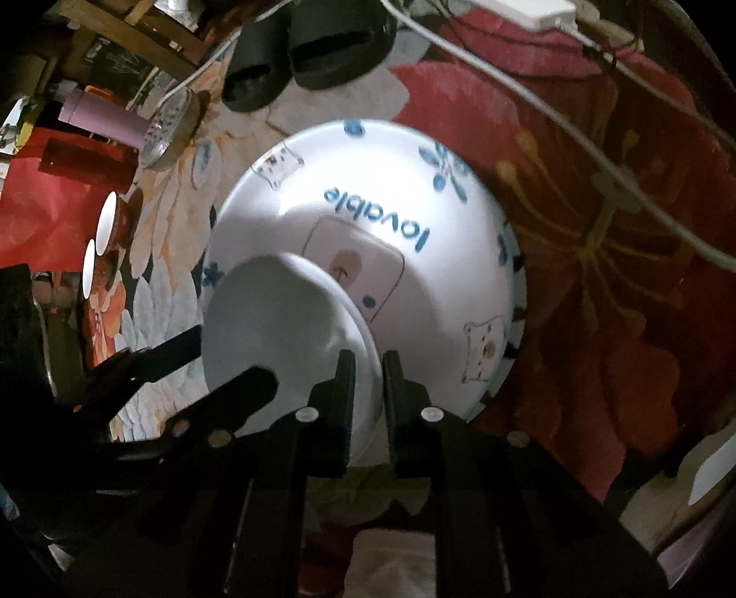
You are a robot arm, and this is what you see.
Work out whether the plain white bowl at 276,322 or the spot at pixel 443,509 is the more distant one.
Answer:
plain white bowl at 276,322
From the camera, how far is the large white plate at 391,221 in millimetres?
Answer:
152
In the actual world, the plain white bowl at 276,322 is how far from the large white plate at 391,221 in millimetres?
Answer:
84
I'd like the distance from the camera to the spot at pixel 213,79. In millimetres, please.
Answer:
305
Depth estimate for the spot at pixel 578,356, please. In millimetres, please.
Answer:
135
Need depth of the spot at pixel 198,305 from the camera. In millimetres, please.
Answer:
256
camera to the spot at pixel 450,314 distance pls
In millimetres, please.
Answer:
137
